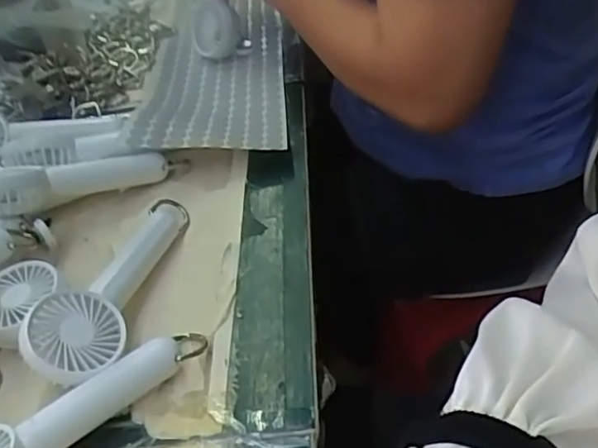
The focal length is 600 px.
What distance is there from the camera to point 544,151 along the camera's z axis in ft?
1.872

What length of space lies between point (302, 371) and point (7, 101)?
40.0 cm

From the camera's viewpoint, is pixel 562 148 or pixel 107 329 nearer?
pixel 107 329

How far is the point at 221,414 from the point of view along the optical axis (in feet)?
1.154

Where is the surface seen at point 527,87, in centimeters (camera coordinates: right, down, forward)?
(20.1, -12.1, 52.0)

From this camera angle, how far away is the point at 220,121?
57.0 cm

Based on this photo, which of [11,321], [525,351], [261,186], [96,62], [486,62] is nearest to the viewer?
[525,351]

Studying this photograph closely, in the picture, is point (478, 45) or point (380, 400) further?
point (380, 400)

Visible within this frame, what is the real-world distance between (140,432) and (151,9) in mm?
614

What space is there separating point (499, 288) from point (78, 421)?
0.487 m

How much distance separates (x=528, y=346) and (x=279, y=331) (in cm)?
15.9

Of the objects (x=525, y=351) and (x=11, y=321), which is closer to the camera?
(x=525, y=351)

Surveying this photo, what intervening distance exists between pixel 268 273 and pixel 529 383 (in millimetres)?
204

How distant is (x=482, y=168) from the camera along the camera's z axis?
578 mm

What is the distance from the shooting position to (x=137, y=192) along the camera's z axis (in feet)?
1.653

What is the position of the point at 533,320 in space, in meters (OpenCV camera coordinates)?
(0.121, 0.050, 0.303)

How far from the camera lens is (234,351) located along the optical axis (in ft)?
1.255

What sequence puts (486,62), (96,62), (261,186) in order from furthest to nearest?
(96,62), (261,186), (486,62)

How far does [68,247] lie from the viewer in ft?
1.544

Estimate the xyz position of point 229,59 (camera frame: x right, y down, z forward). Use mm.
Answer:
(-73, -175, 646)

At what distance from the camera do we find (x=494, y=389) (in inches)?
10.92

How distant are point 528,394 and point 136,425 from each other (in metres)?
0.219

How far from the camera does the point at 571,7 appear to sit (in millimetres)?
480
